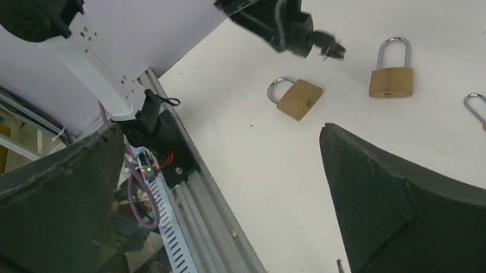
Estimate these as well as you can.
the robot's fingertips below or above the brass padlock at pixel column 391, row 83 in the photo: Below.
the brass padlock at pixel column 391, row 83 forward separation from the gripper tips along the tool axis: 0.238 metres.
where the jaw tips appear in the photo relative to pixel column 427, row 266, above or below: Above.
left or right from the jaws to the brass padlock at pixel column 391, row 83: Right.
